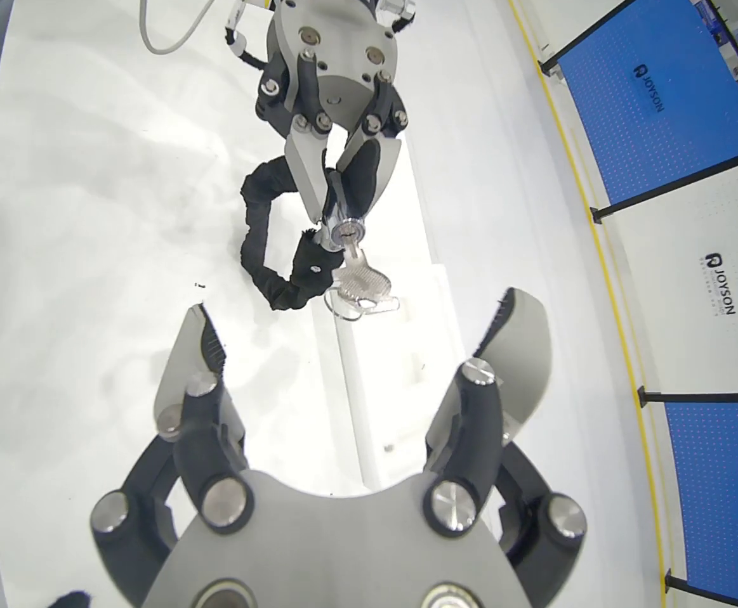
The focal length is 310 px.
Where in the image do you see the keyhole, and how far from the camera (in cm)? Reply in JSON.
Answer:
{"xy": [347, 231], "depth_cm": 16.0}

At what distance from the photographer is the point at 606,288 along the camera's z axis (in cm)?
239.2

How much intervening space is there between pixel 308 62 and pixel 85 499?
1.390 ft

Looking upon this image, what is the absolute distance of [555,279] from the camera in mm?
1972

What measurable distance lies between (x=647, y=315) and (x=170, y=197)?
10.639 feet

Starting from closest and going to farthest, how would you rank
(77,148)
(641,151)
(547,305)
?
(77,148) < (547,305) < (641,151)

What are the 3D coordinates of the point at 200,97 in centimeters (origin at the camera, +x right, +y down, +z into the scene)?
(-23.8, -29.2, 38.7)

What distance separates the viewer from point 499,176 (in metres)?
1.856

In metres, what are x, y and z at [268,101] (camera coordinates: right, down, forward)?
(-0.055, -0.110, 0.153)

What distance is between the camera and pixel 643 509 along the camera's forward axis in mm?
2111

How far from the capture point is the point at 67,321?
280 mm

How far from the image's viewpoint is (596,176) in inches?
97.71

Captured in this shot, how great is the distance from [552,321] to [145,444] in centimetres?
206.7

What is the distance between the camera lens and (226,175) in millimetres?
391

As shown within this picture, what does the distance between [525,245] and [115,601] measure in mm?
2114

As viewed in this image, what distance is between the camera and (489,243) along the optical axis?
1.669m

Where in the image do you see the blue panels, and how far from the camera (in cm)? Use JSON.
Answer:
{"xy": [658, 101], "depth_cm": 204.1}

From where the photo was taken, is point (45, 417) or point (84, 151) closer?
point (45, 417)
